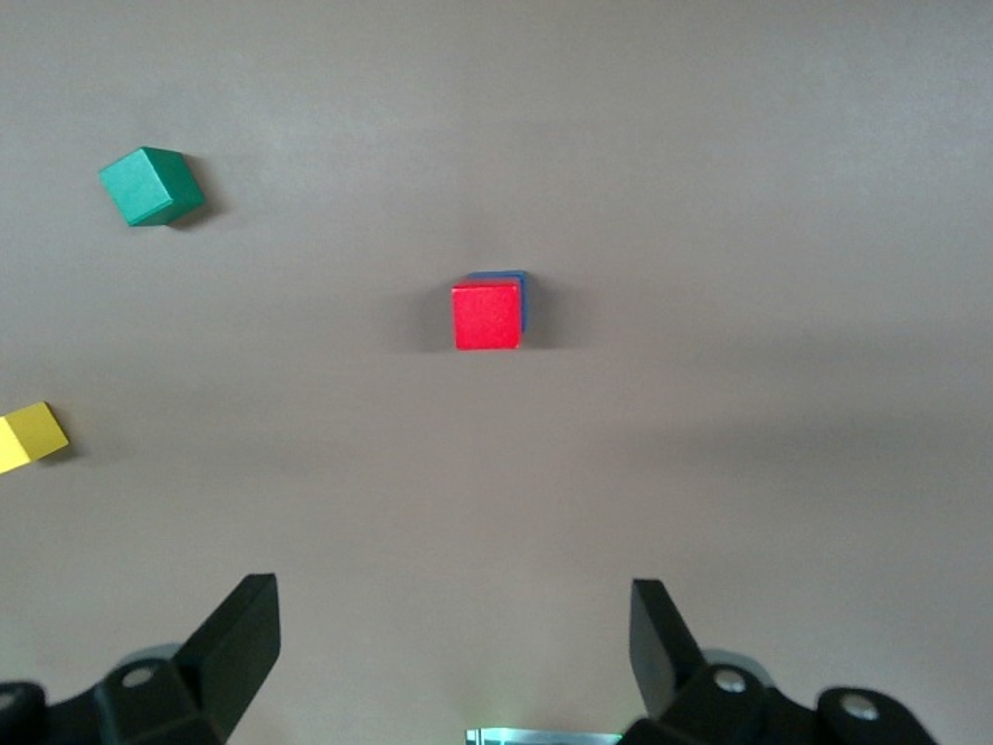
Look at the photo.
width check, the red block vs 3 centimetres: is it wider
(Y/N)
Y
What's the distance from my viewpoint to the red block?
approximately 44.1 centimetres
